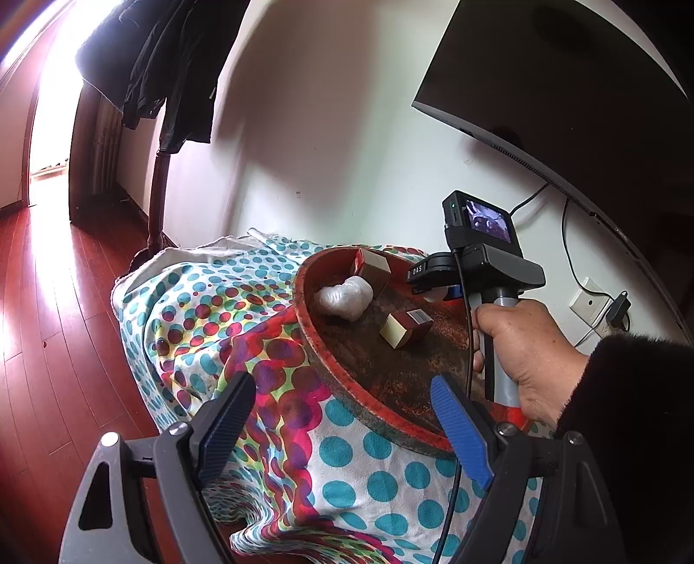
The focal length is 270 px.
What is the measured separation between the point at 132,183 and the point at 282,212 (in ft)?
5.02

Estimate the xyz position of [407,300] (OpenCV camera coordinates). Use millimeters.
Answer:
(101, 2, 404)

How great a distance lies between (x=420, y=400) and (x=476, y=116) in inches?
18.84

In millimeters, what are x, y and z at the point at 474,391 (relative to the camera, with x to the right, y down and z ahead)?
(161, 113, 282)

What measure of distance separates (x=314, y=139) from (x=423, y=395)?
0.68 meters

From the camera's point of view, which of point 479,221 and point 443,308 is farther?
point 443,308

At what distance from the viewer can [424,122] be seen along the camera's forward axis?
49.1 centimetres

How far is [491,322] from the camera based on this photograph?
19.5cm

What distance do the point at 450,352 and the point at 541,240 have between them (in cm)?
36.9

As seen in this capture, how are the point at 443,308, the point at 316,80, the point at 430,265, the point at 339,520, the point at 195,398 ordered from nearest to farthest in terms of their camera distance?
the point at 339,520 → the point at 430,265 → the point at 195,398 → the point at 443,308 → the point at 316,80

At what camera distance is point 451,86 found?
35.0 cm

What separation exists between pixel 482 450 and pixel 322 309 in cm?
22.5

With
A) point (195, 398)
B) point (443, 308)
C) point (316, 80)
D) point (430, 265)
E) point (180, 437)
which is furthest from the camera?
point (316, 80)

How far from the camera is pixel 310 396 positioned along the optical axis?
0.665 ft

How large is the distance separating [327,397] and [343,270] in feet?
0.68

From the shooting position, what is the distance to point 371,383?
23.9cm

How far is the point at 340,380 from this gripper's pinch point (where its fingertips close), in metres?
0.05

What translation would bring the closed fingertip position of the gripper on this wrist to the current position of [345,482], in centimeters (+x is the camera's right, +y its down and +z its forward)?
(0.2, 9.3, 2.4)

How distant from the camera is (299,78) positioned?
1.906 feet

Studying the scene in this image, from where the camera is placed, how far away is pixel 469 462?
0.07 metres

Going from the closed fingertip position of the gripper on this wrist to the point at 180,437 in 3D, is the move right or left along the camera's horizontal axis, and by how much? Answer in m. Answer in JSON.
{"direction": "left", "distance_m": 0.050}

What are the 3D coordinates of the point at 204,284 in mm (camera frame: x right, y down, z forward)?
(-233, -25, 408)

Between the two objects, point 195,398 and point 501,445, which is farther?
point 195,398

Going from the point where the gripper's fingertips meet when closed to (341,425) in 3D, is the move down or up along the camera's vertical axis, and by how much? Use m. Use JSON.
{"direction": "down", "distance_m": 0.062}

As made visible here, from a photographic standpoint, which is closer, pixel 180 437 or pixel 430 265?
pixel 180 437

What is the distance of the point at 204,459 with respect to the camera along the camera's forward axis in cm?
6.0

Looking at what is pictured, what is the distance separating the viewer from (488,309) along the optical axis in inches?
7.98
